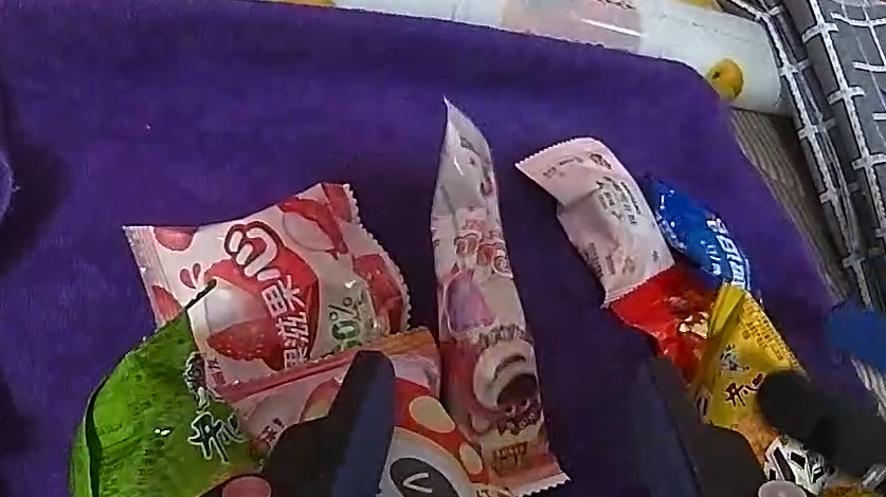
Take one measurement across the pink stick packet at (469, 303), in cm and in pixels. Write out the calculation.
Actual size ≈ 2.5 cm
Edge pixels: (437, 311), (518, 293)
Size in pixels = √((518 - 437)² + (311 - 293)²) = 83 px
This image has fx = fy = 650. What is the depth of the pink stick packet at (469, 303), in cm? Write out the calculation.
Depth = focal length · actual size / size in pixels = 650 · 2.5 / 83 = 19.6 cm
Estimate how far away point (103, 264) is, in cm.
16.0
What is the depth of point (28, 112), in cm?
16.6
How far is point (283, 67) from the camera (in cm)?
21.8
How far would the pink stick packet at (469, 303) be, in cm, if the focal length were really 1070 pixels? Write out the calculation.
Depth = focal length · actual size / size in pixels = 1070 · 2.5 / 83 = 32.2 cm
